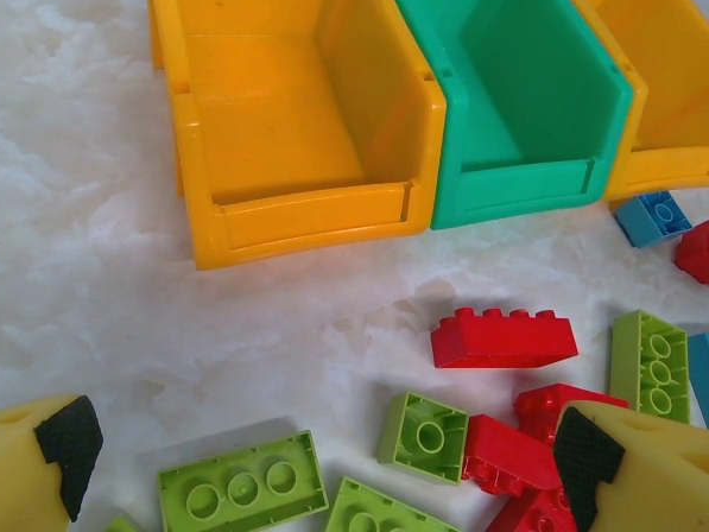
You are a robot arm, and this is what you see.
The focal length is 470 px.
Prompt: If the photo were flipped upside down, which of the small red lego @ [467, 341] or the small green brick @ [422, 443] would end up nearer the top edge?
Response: the small green brick

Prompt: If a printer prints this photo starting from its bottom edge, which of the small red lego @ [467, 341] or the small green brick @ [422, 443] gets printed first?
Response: the small green brick

